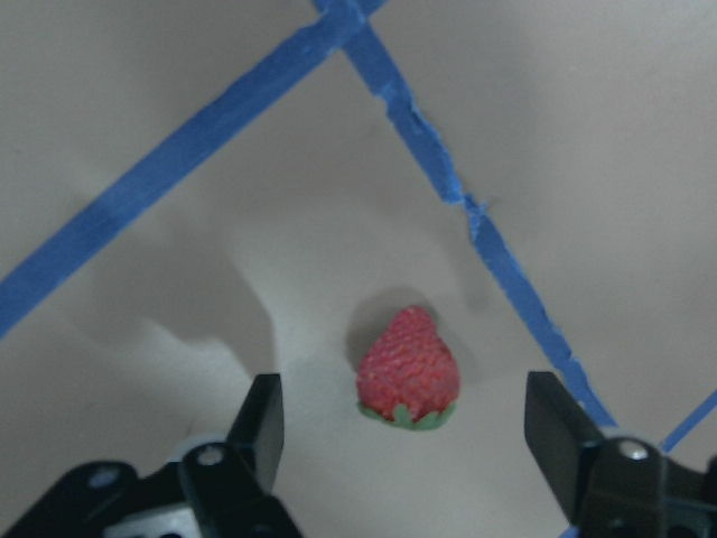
Say whether the spot at pixel <217, 66> sits closer to the lens than the loose strawberry at <408, 365> does. Answer: Yes
Would the spot at pixel <528, 382> be more than 30 centimeters from the camera in this shot? Answer: No
I need the actual distance from the spot at pixel <89, 466> to the loose strawberry at <408, 365>, not the on-screen one. Use a full sentence. Answer: From the spot at pixel <89, 466> to the loose strawberry at <408, 365> it is 8 centimeters.
Please determine how far apart the spot at pixel <118, 409> and the spot at pixel <217, 66> are. Use a full sentence. Answer: The vector from the spot at pixel <118, 409> to the spot at pixel <217, 66> has a length of 10 centimeters.
What's the as-the-crow-flies distance from the spot at pixel <165, 256> to the spot at pixel <650, 181>? Use a full sentence. Answer: Measured in 3D, the distance from the spot at pixel <165, 256> to the spot at pixel <650, 181> is 17 centimeters.
